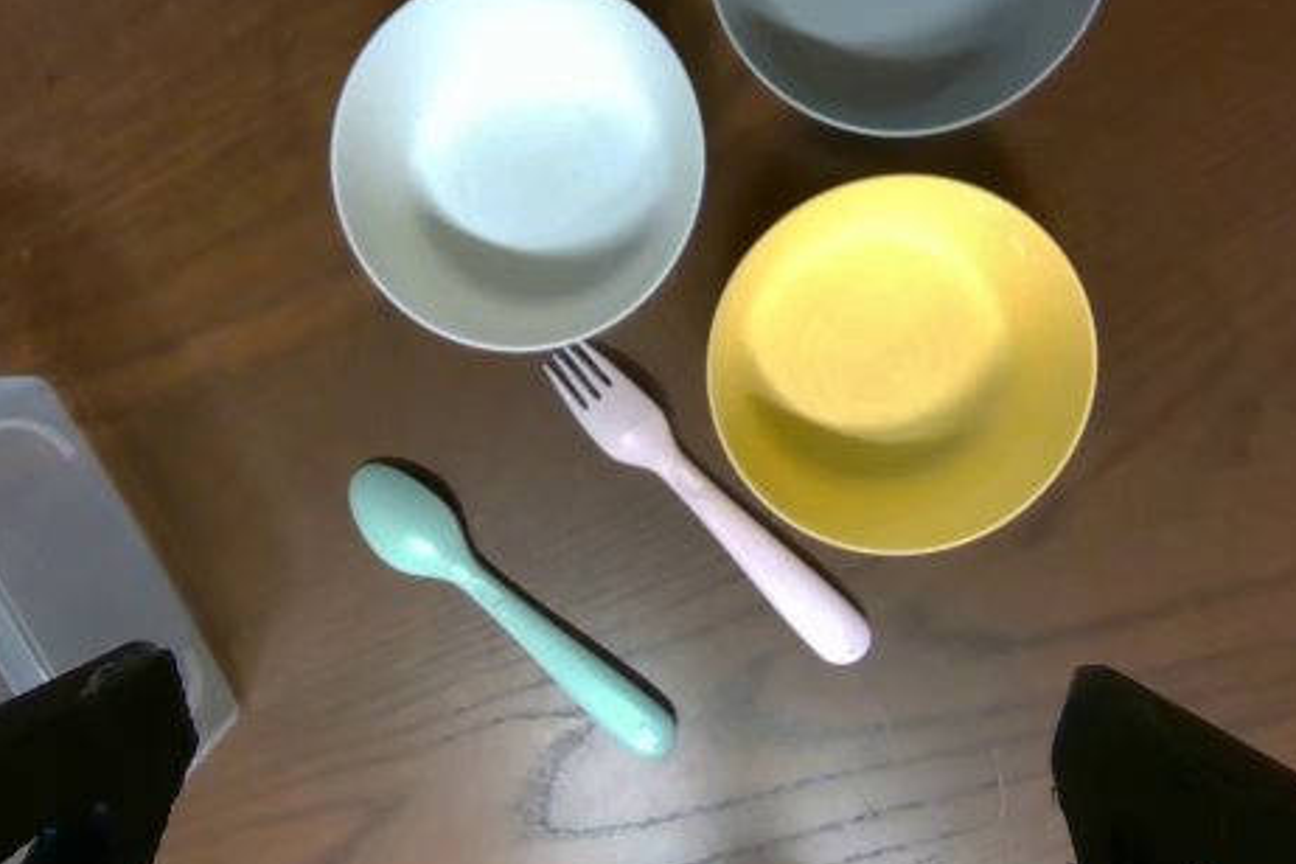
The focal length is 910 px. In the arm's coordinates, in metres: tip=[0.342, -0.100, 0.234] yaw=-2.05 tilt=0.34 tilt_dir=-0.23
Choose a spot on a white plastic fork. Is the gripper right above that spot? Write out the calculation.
White plastic fork: at (612, 410)
Spot straight below the gripper: (671, 430)
Gap right in the image ≈ -0.022 m
Gap up in the image ≈ 0.007 m
Image right, in the arm's axes = (cos(yaw), sin(yaw)) = (cos(-2.05), sin(-2.05)) = (-0.461, -0.887)
Image up, in the arm's axes = (-sin(yaw), cos(yaw)) = (0.887, -0.461)
Move = gap right × image right + gap up × image up = -0.022 × (-0.461, -0.887) + 0.007 × (0.887, -0.461) = (0.016, 0.016) m
Target = tip + move = (0.342, -0.100) + (0.016, 0.016) = (0.358, -0.084) m
Length of the move = √(0.016² + 0.016²) = 0.023 m
Lined up (within 0.02 m)? 0.023 ≥ 0.02, so no
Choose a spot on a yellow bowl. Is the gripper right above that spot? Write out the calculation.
Yellow bowl: at (901, 332)
Spot straight below the gripper: (671, 430)
Gap right in the image ≈ 0.081 m
Gap up in the image ≈ 0.037 m
Image right, in the arm's axes = (cos(yaw), sin(yaw)) = (cos(-2.05), sin(-2.05)) = (-0.461, -0.887)
Image up, in the arm's axes = (-sin(yaw), cos(yaw)) = (0.887, -0.461)
Move = gap right × image right + gap up × image up = 0.081 × (-0.461, -0.887) + 0.037 × (0.887, -0.461) = (-0.005, -0.089) m
Target = tip + move = (0.342, -0.100) + (-0.005, -0.089) = (0.337, -0.189) m
Length of the move = √((-0.005)² + (-0.089)²) = 0.089 m
Lined up (within 0.02 m)? 0.089 ≥ 0.02, so no
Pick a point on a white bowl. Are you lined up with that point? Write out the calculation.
White bowl: at (520, 133)
Spot straight below the gripper: (671, 430)
Gap right in the image ≈ -0.055 m
Gap up in the image ≈ 0.108 m
Image right, in the arm's axes = (cos(yaw), sin(yaw)) = (cos(-2.05), sin(-2.05)) = (-0.461, -0.887)
Image up, in the arm's axes = (-sin(yaw), cos(yaw)) = (0.887, -0.461)
Move = gap right × image right + gap up × image up = -0.055 × (-0.461, -0.887) + 0.108 × (0.887, -0.461) = (0.121, -0.001) m
Target = tip + move = (0.342, -0.100) + (0.121, -0.001) = (0.463, -0.101) m
Length of the move = √(0.121² + (-0.001)²) = 0.121 m
Lined up (within 0.02 m)? 0.121 ≥ 0.02, so no
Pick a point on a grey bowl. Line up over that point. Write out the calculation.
Grey bowl: at (907, 4)
Spot straight below the gripper: (671, 430)
Gap right in the image ≈ 0.080 m
Gap up in the image ≈ 0.148 m
Image right, in the arm's axes = (cos(yaw), sin(yaw)) = (cos(-2.05), sin(-2.05)) = (-0.461, -0.887)
Image up, in the arm's axes = (-sin(yaw), cos(yaw)) = (0.887, -0.461)
Move = gap right × image right + gap up × image up = 0.080 × (-0.461, -0.887) + 0.148 × (0.887, -0.461) = (0.094, -0.139) m
Target = tip + move = (0.342, -0.100) + (0.094, -0.139) = (0.436, -0.239) m
Length of the move = √(0.094² + (-0.139)²) = 0.168 m
Lined up before moving (within 0.02 m)? 0.168 ≥ 0.02, so no
